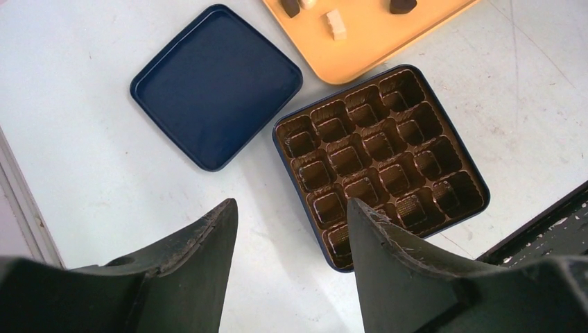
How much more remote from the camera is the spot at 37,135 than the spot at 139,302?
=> 37.1 cm.
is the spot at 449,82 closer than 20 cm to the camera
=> No.
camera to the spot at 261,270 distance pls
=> 36.7 cm.
